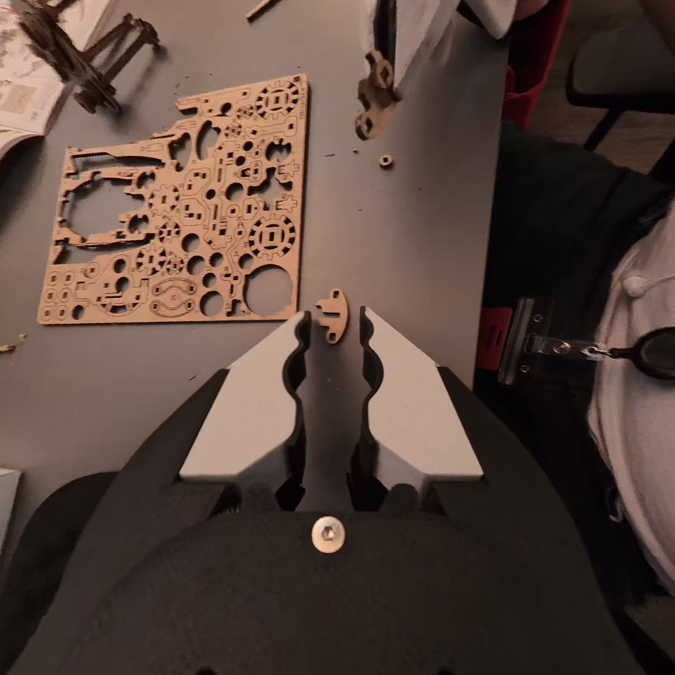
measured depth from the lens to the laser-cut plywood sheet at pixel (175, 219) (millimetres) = 184
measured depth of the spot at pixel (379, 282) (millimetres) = 157
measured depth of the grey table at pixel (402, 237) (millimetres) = 160
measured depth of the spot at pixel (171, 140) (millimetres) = 195
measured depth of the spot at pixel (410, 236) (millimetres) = 159
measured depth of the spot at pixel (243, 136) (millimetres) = 186
